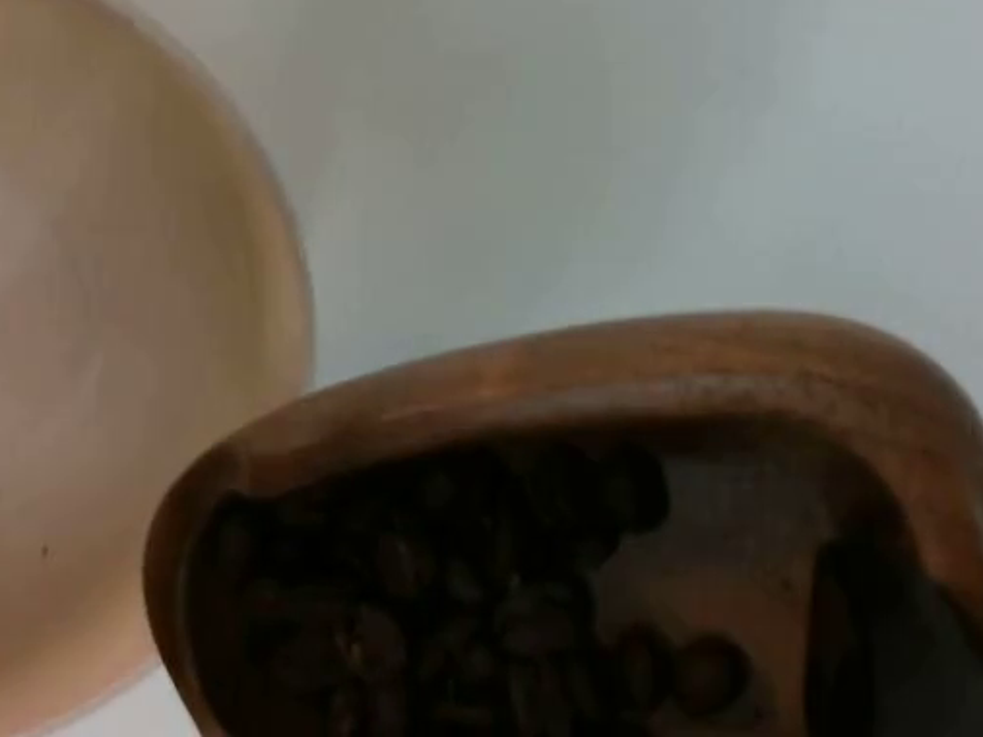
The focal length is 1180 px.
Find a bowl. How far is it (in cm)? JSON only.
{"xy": [115, 280], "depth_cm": 29.9}
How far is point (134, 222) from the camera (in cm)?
30.0
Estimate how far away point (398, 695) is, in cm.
13.2
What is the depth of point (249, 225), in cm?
30.8
